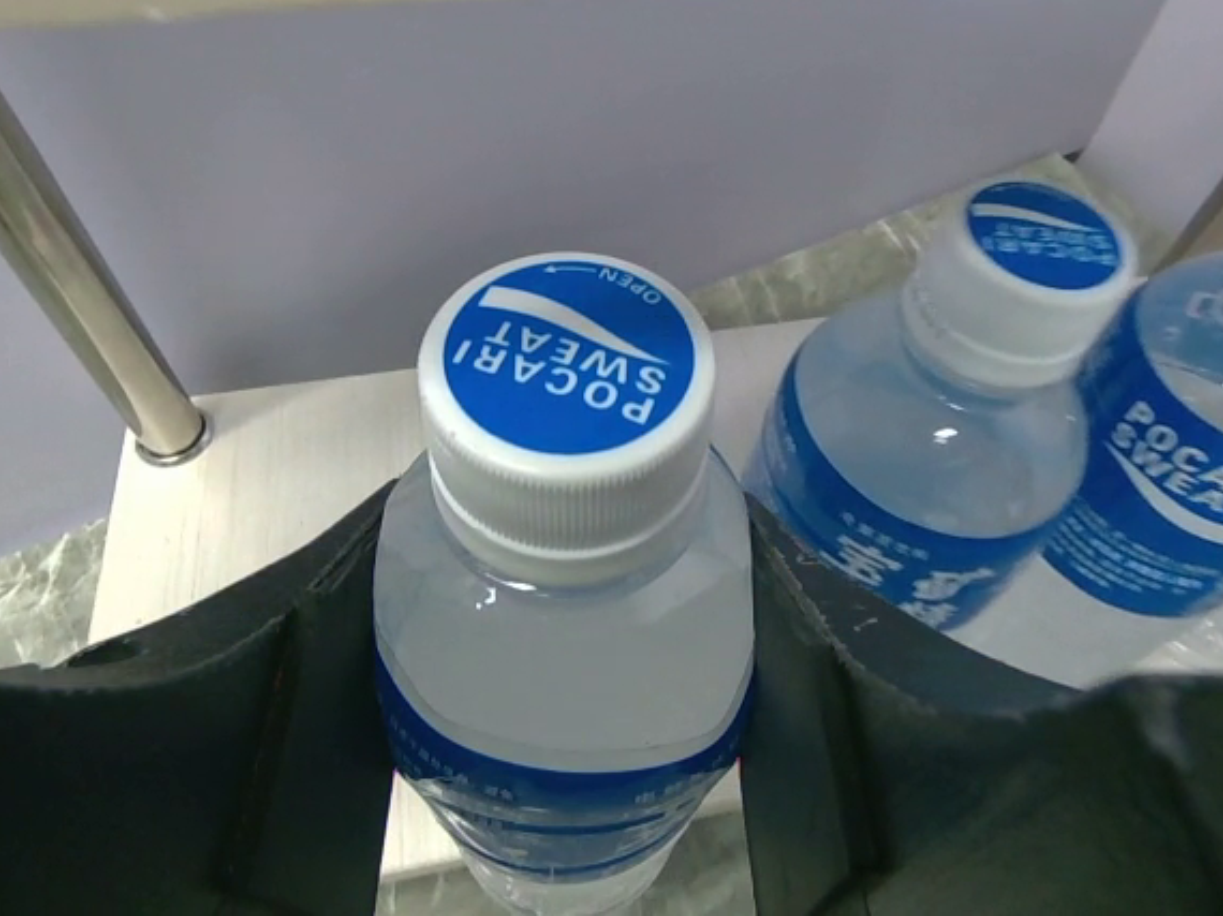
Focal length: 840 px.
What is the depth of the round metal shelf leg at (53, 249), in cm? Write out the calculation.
Physical span ≈ 2.5 cm
Edges: (15, 274), (84, 230)
Span in pixels = √((84 − 15)² + (274 − 230)²) = 82 px
Depth = focal length × physical span / span in pixels = 840 × 2.5 / 82 = 25.6 cm
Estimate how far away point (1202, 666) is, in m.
0.292
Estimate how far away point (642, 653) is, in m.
0.104
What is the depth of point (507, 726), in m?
0.100
